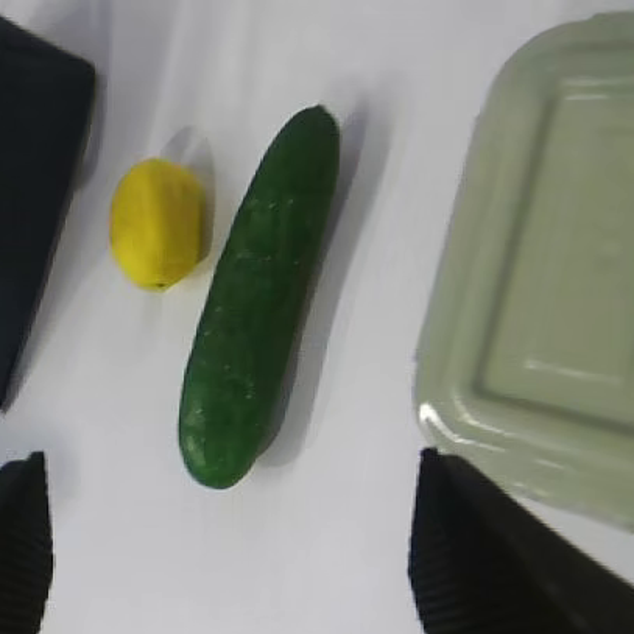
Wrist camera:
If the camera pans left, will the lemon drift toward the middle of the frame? yes
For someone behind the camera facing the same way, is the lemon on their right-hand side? no
